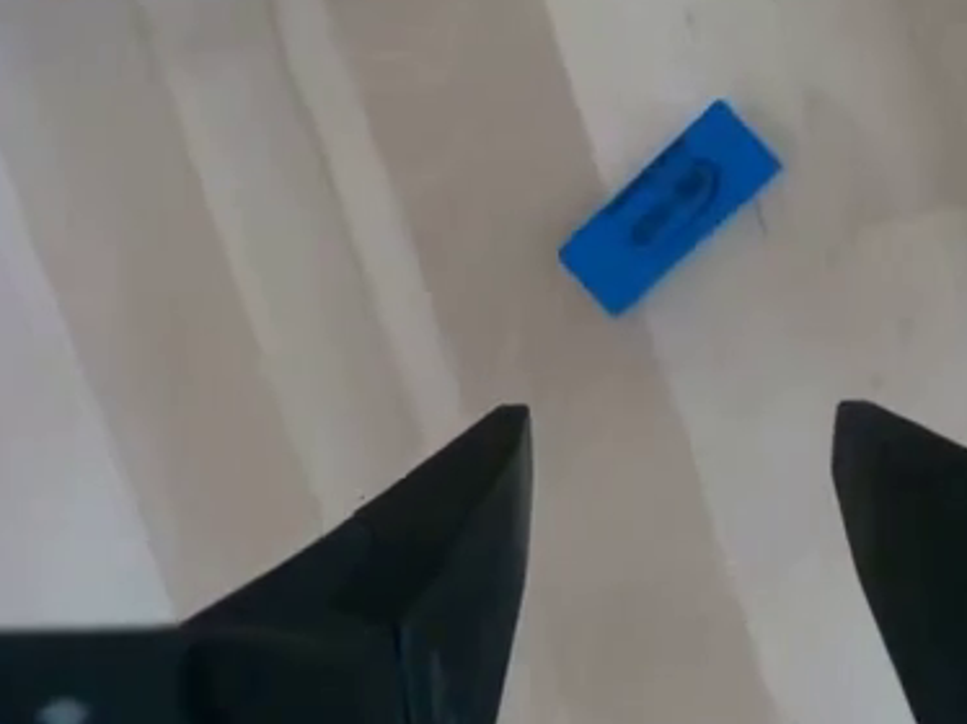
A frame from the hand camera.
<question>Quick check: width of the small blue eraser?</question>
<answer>approx. 19 mm</answer>
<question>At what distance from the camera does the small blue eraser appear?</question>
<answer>approx. 176 mm</answer>
